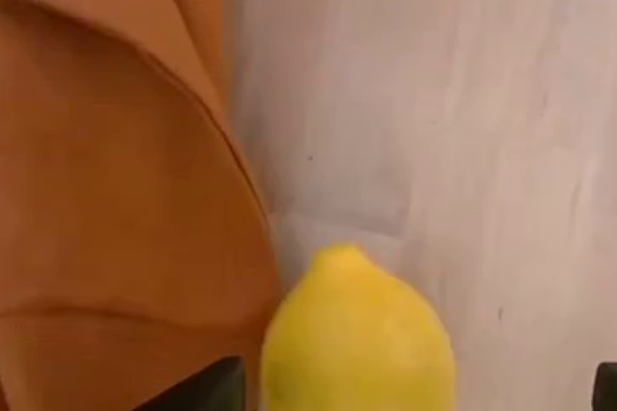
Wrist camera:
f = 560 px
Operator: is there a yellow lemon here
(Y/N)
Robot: Y
